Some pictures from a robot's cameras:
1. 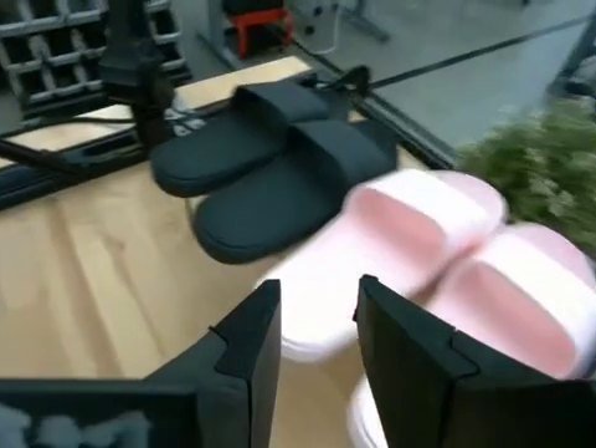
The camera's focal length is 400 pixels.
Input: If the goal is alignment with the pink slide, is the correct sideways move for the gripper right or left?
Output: Right.
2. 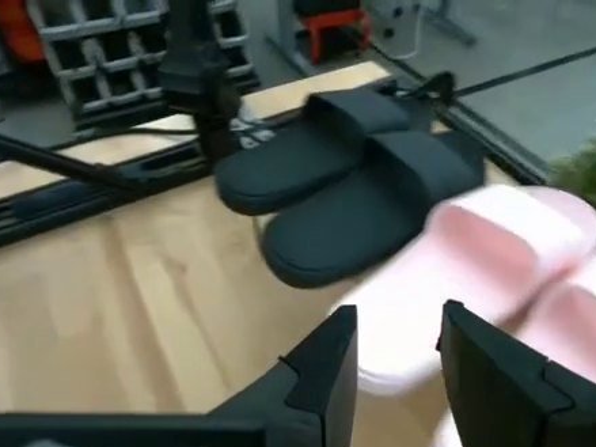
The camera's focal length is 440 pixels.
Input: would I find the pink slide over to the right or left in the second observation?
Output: Right.
